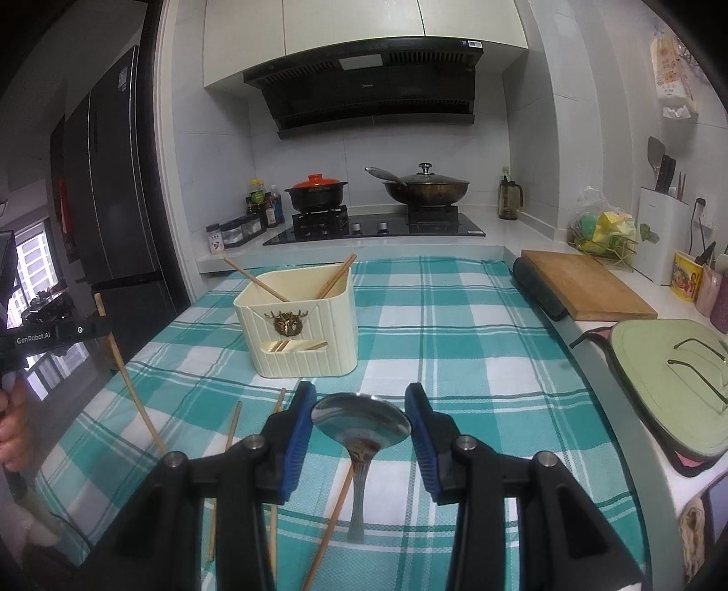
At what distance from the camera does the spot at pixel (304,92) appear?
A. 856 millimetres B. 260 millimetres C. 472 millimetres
A.
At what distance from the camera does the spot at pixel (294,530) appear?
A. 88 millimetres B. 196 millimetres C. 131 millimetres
B.
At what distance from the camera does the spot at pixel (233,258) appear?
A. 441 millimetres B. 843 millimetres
B.
